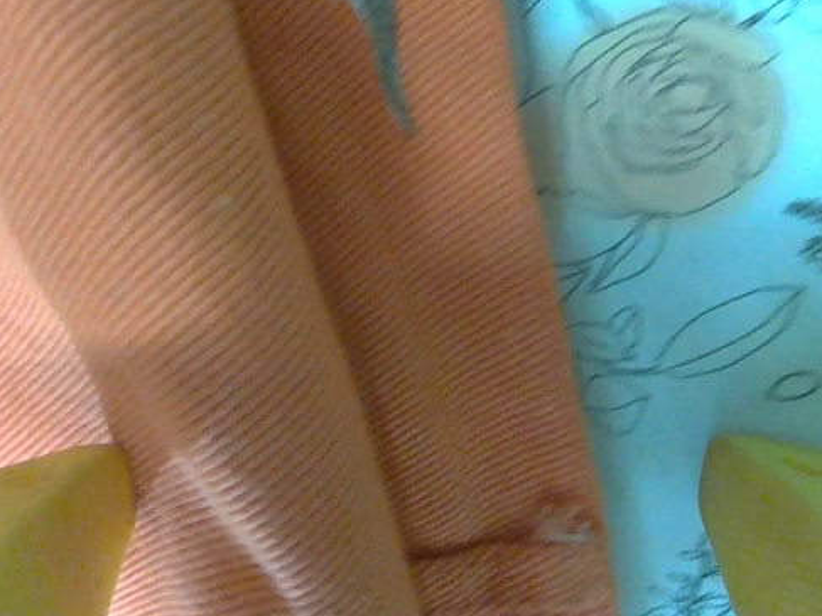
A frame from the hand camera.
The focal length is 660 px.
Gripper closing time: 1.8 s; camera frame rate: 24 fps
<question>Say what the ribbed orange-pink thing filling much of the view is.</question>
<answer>It is a piece of ribbed fabric with folds in it.</answer>
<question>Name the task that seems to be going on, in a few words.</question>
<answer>Handling or folding cloth</answer>
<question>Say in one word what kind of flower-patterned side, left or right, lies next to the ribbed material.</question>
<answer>Right</answer>
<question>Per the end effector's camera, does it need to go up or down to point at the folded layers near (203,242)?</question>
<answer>Up.</answer>
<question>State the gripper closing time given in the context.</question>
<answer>The gripper closing time is 1.8 s.</answer>
